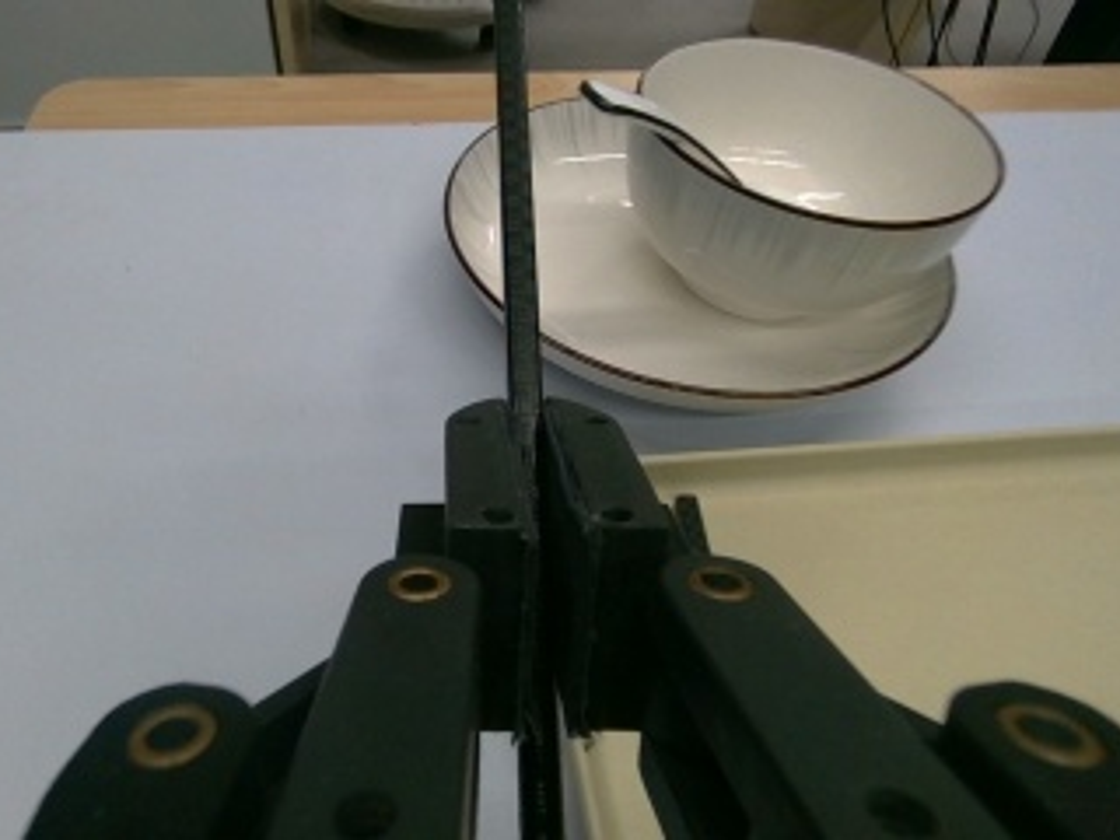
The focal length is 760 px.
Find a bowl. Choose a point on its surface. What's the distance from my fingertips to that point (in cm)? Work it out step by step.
Where the fingertips would meet: pixel (513, 470), depth ≈ 11.4 cm
Bowl: pixel (866, 166), depth ≈ 27.4 cm
Forward = object depth − fingertip depth = 27.4 − 11.4 = 16.0 cm
Right of the fingertips ≈ 14.2 cm
Down from the fingertips ≈ -10.0 cm
Straight-line distance = √(forward² + right² + down²) = √(16.0² + 14.2² + (-10.0)²) = 23.6 cm
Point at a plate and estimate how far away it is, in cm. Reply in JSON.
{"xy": [635, 334], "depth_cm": 26.7}
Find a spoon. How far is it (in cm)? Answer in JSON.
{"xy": [621, 103], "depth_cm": 20.7}
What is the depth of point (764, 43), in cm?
27.5
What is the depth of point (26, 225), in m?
0.310
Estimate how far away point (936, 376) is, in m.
0.270
